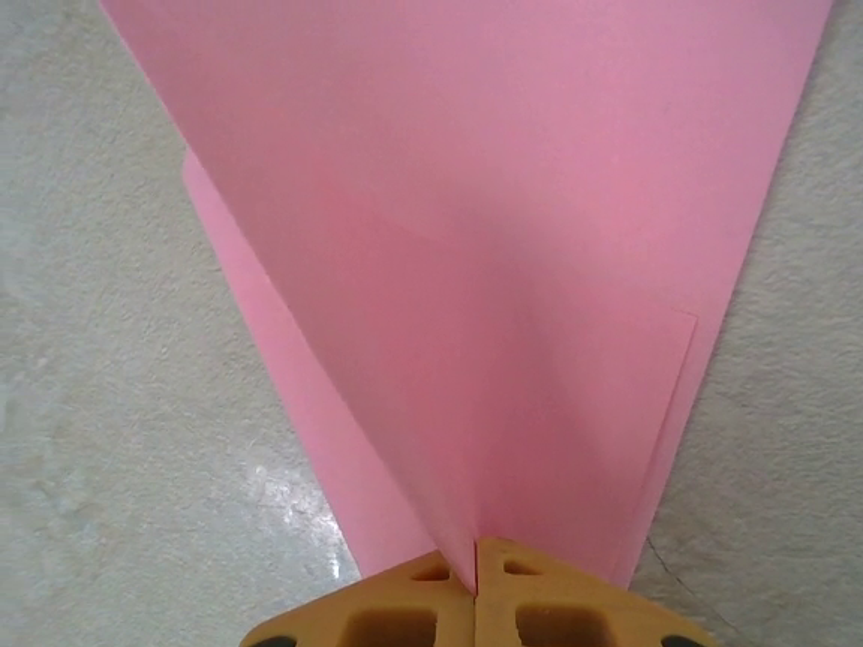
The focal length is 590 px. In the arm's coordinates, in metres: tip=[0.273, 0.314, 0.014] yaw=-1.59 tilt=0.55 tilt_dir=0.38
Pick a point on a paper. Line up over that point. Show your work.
Paper: at (495, 202)
Going straight down, the gripper lands at: (483, 564)
Error right in the picture ≈ 0.003 m
Error up in the picture ≈ 0.059 m
Picture right, in the arm's axes = (cos(yaw), sin(yaw)) = (cos(-1.59), sin(-1.59)) = (-0.019, -1.000)
Picture up, in the arm's axes = (-sin(yaw), cos(yaw)) = (1.000, -0.019)
Move = error right × picture right + error up × picture up = 0.003 × (-0.019, -1.000) + 0.059 × (1.000, -0.019) = (0.059, -0.004) m
Target = tip + move = (0.273, 0.314) + (0.059, -0.004) = (0.332, 0.310) m
Length of the move = √(0.059² + (-0.004)²) = 0.059 m
Lined up to begin with (within 0.02 m)? 0.059 ≥ 0.02, so no
